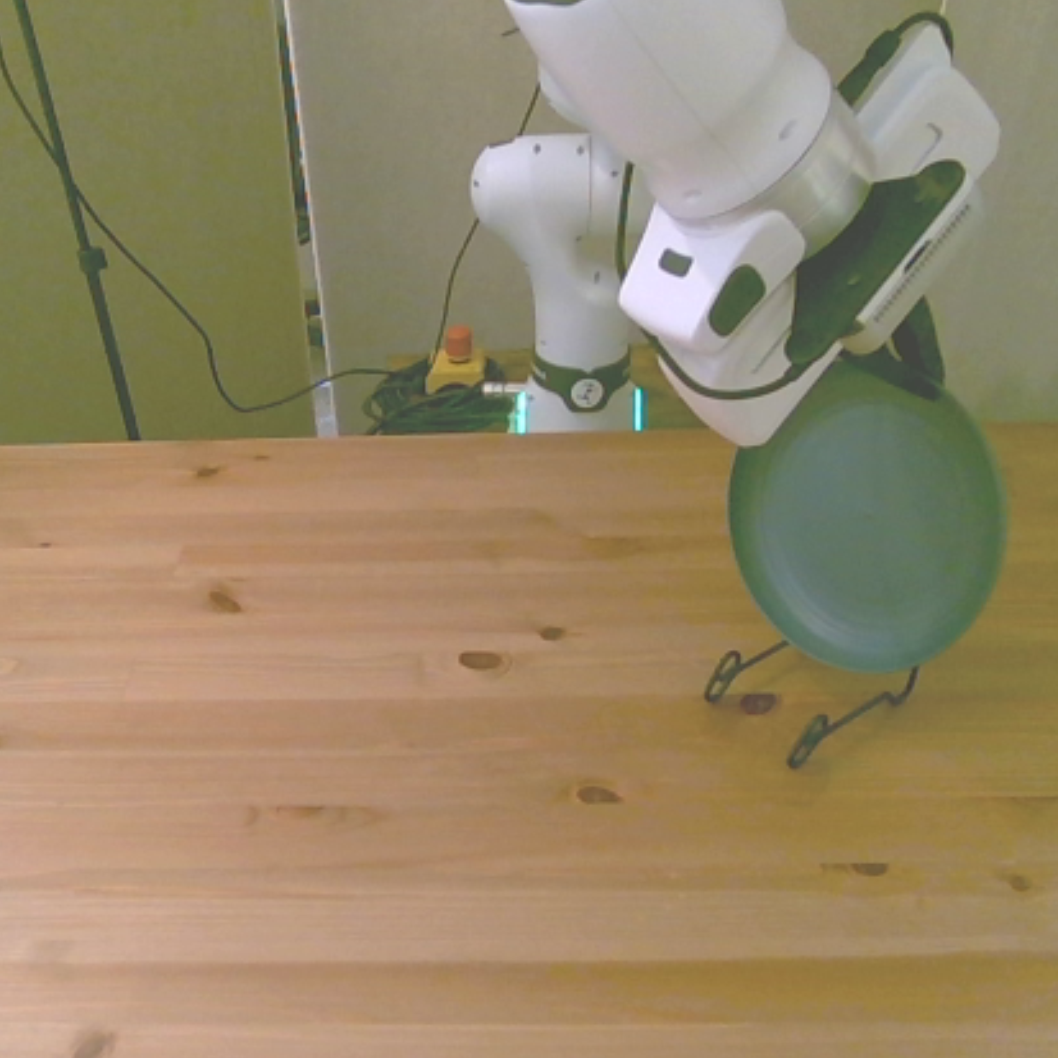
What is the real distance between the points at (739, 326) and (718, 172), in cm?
7.6
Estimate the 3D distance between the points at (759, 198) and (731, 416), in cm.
11.2
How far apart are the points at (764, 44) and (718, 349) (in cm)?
13.3
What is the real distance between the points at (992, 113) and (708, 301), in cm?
17.8
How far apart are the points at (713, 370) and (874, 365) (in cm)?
12.3
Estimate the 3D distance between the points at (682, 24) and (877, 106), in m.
0.148
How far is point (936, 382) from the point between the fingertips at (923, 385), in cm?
1.4
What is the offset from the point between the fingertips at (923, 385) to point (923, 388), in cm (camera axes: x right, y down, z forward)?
-0.8, 0.3, -1.7
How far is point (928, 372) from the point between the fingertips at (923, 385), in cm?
2.2
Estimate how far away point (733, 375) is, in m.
0.490
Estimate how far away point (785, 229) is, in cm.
43.5
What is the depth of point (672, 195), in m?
0.443
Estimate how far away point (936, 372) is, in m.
0.562
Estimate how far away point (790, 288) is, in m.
0.484
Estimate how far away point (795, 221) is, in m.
0.434
